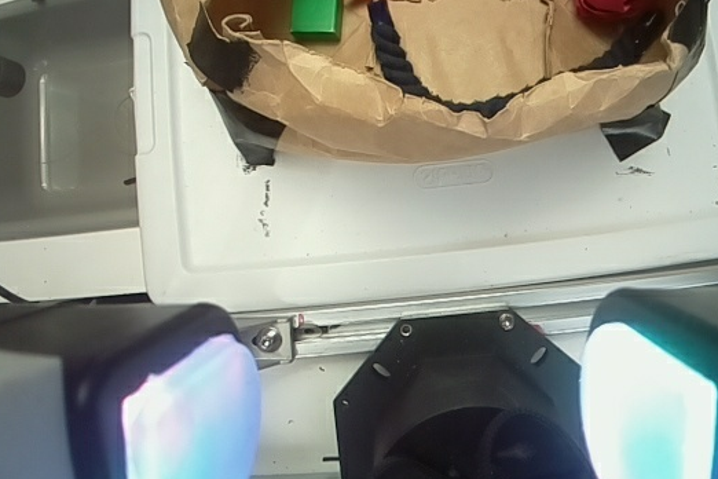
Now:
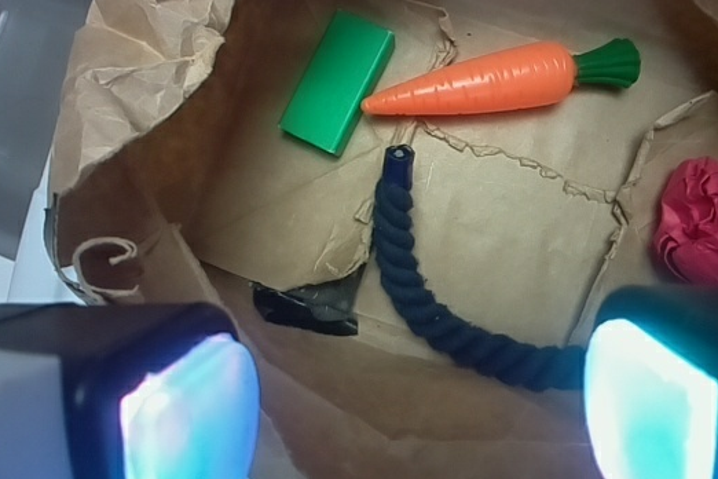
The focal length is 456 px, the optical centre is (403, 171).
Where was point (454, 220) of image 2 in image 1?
[434, 49]
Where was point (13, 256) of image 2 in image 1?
[130, 223]
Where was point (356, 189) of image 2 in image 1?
[360, 52]
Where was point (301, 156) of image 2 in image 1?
[315, 47]
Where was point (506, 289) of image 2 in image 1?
[490, 79]
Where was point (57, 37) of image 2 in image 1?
[94, 76]
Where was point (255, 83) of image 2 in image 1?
[261, 17]
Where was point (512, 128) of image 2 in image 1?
out of view
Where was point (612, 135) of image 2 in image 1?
out of view
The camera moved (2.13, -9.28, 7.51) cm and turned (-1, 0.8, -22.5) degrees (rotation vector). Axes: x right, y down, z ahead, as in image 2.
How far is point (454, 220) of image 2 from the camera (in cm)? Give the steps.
Same point in image 1: (434, 49)
Lens distortion: small
With the camera's turn undone = (434, 49) rotated by (1, -0.8, 22.5) degrees = (474, 61)
Shift in y = 61 - 220 = -159 px
Pixels from centre = 61 - 171 = -110 px
Depth = (focal length · move down - pixels from centre · move ahead) / shift = (456 · (-9.28) - (-110) · 7.51) / (-159) = (-4231.68 - (-826.1)) / (-159) = -3405.58 / (-159) = 21.4 cm
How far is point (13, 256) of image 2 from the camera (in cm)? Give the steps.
Same point in image 1: (130, 223)
Lens distortion: too large to triangulate
Estimated depth ≈ 23.3 cm
